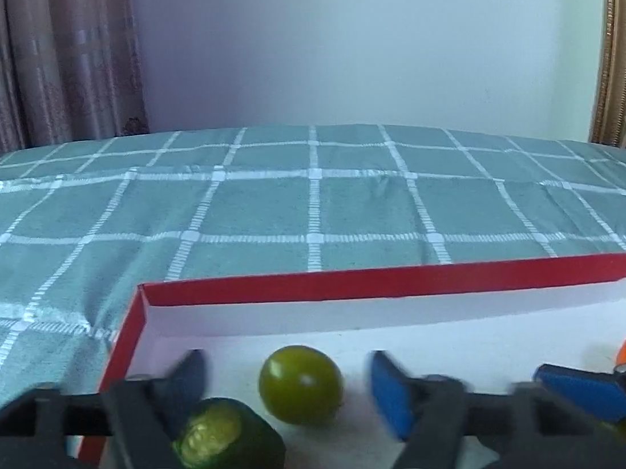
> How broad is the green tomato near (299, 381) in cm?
3.3
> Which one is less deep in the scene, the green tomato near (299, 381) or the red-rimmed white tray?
green tomato
